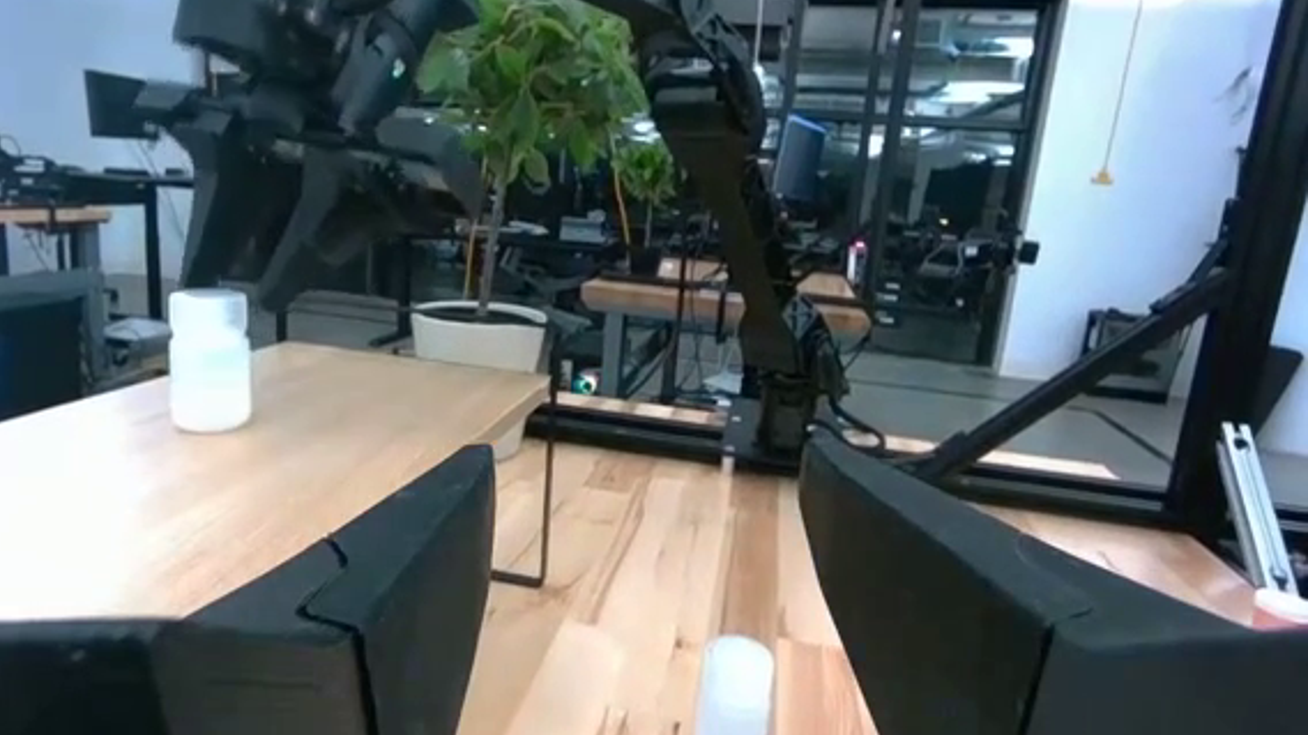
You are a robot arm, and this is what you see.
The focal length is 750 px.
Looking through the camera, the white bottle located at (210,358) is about 32 centimeters away.
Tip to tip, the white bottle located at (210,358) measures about 6 centimeters.
